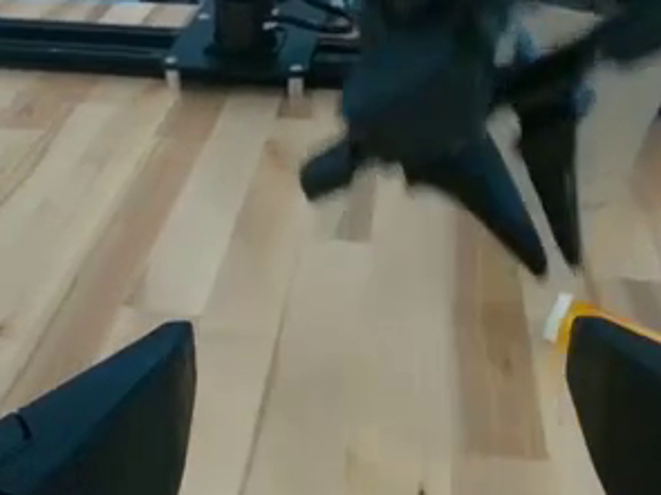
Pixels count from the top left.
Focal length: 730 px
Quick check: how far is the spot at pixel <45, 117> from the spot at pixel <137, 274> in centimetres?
22.5 cm.

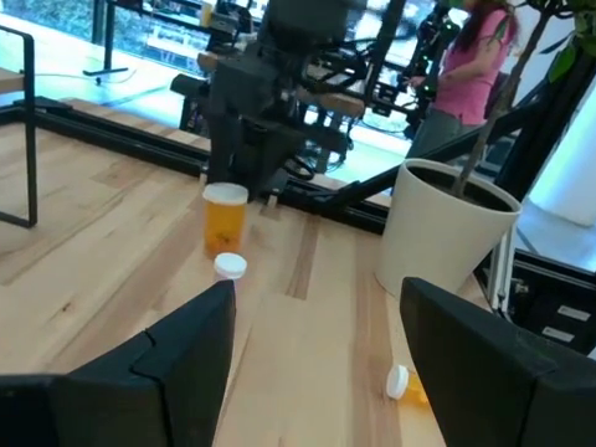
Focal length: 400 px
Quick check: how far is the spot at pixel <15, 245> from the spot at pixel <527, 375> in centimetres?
42.2 cm.

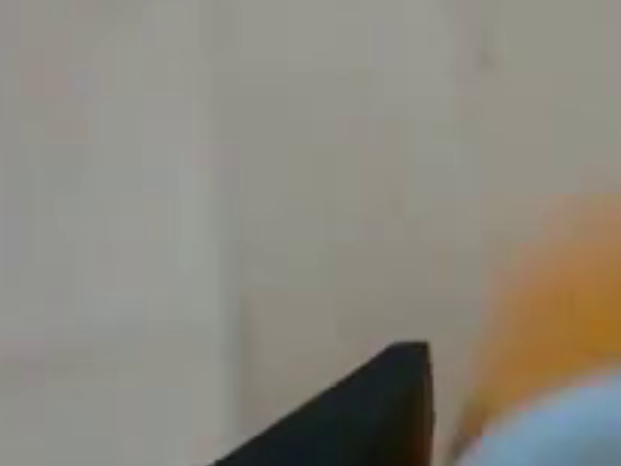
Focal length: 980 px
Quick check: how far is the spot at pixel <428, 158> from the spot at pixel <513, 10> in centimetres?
3.4 cm.

